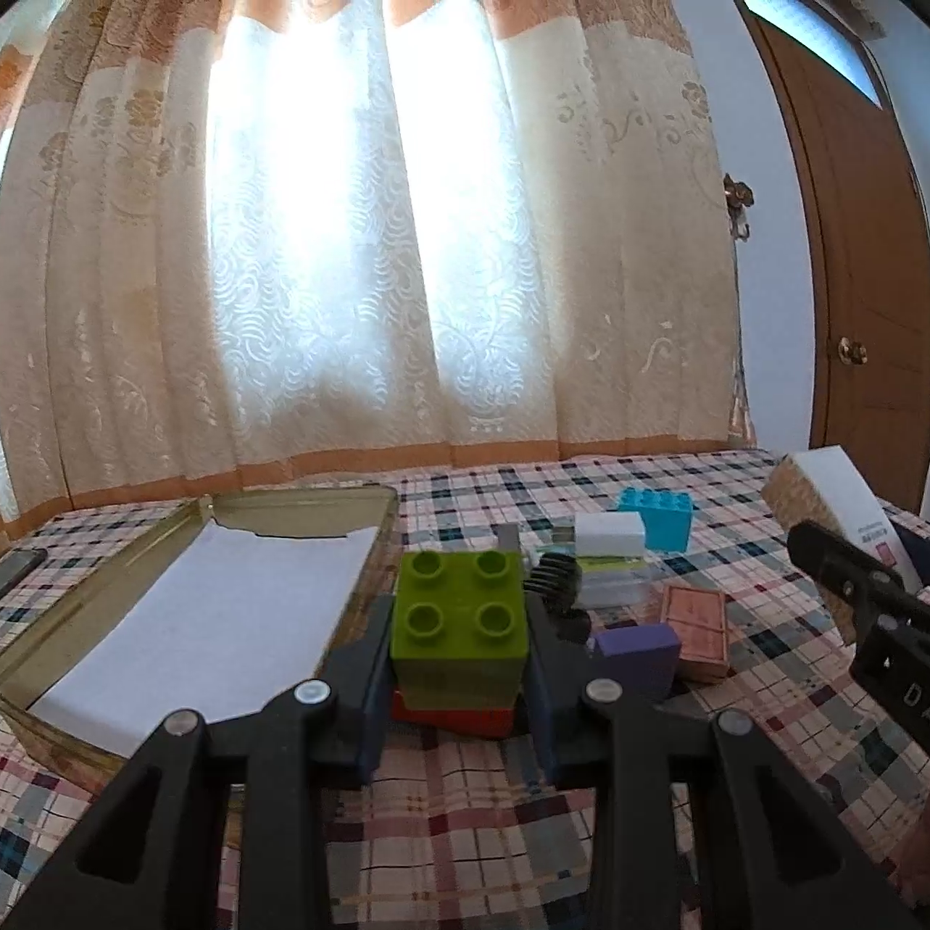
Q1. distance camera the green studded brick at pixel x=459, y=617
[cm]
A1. 9.8

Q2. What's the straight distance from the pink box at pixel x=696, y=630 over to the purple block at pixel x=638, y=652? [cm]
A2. 6.3

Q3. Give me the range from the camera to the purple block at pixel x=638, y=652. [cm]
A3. 17.6

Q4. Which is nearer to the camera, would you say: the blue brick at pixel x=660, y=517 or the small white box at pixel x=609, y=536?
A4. small white box

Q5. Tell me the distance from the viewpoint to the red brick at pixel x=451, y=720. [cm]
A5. 18.1

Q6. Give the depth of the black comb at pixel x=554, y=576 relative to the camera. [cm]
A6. 23.1

